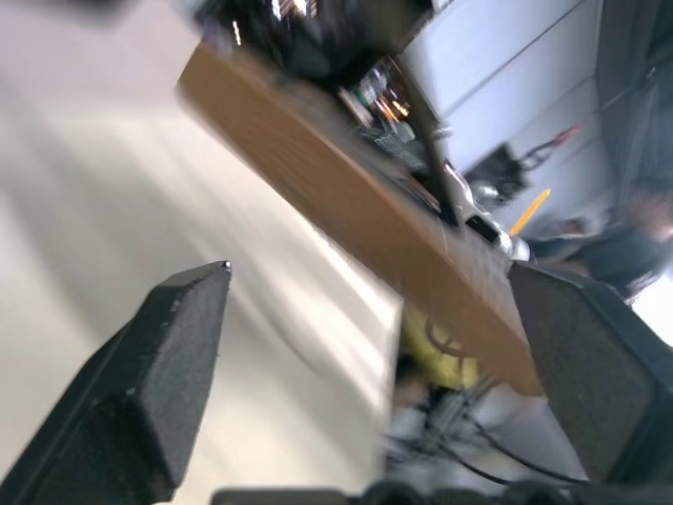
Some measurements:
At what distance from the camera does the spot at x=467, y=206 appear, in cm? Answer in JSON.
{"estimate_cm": 27.8}
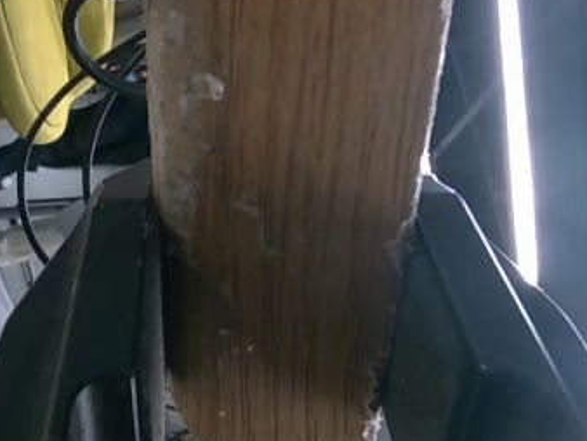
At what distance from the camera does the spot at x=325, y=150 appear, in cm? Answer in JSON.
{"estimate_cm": 6.8}
